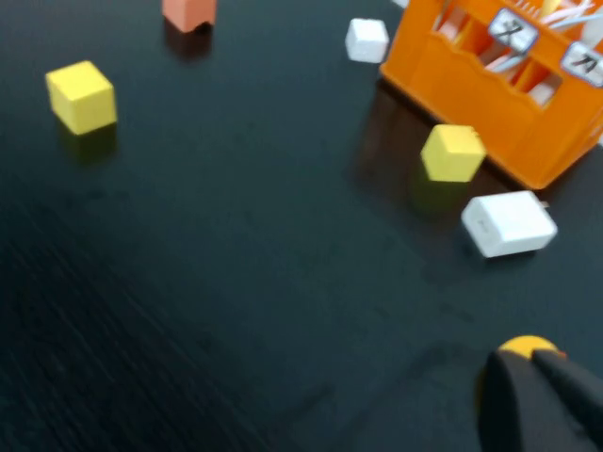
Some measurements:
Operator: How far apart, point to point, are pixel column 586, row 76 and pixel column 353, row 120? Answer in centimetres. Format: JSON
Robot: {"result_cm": 19.6}
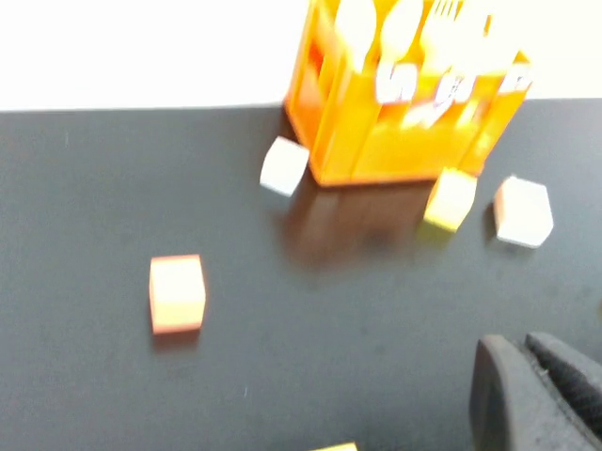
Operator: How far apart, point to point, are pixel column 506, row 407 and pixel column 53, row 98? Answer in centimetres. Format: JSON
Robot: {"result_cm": 58.4}
